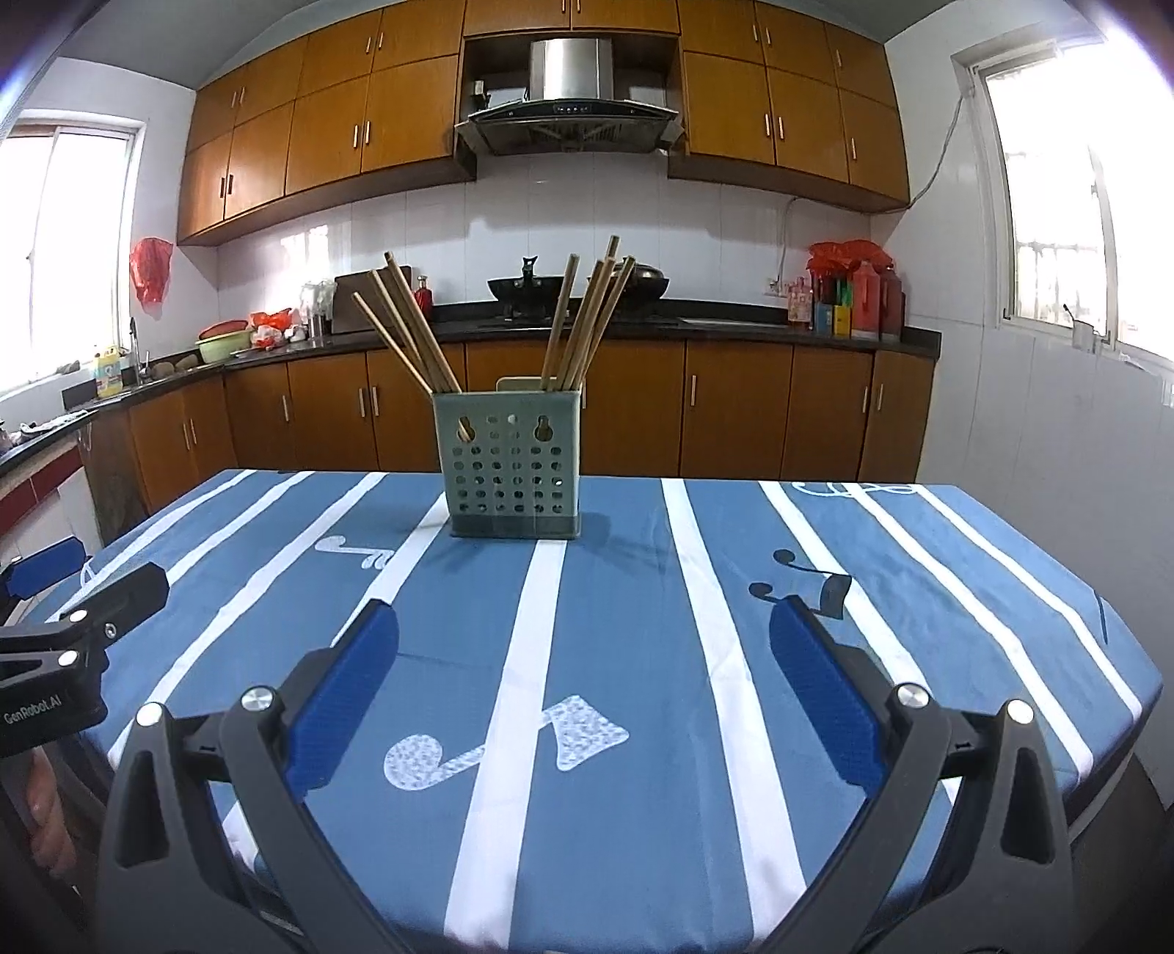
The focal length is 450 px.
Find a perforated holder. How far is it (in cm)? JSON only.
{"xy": [507, 445], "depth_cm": 39.8}
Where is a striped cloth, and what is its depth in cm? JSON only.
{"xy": [585, 756], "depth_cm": 21.0}
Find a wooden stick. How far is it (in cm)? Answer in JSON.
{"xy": [417, 323], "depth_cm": 33.1}
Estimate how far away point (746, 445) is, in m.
1.63
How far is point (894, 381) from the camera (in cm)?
152.8
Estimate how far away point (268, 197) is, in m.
1.35
